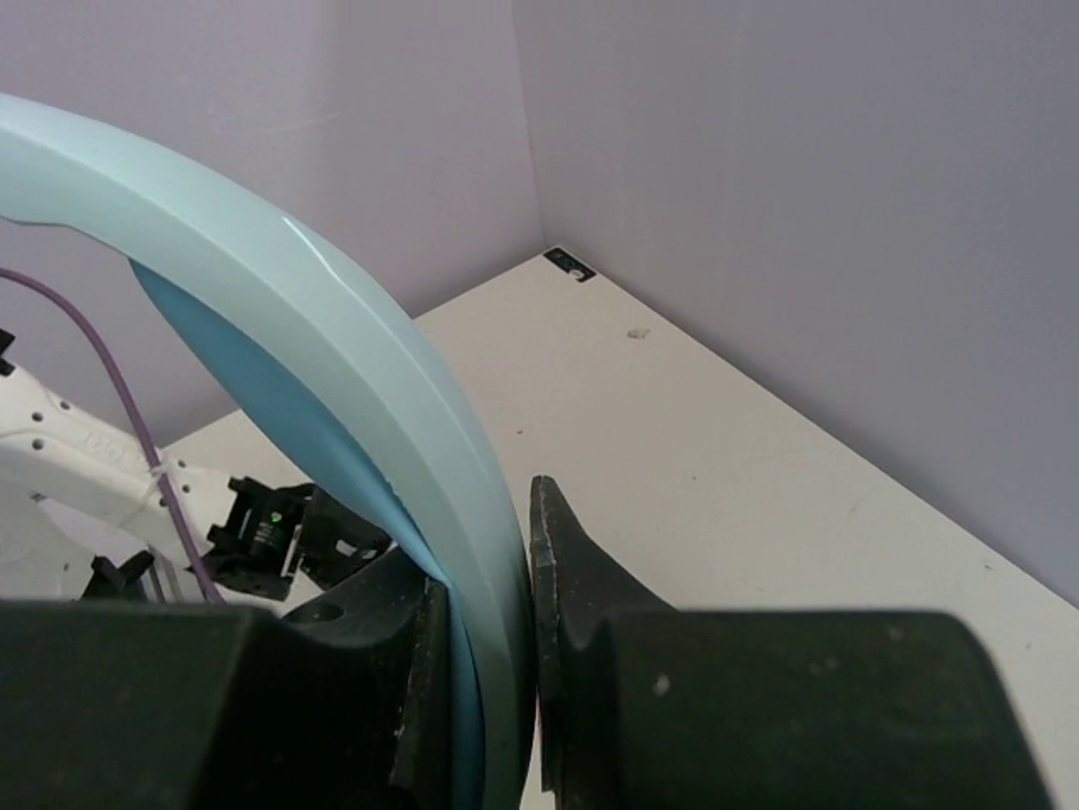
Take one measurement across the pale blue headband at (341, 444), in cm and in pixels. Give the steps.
True size: about 10.1 cm
Opposite edges: (92, 120), (532, 693)
Apparent size = sqrt((532 - 92)^2 + (693 - 120)^2) = 722 px
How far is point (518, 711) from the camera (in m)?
0.102
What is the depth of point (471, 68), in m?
0.907
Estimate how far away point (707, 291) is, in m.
0.881
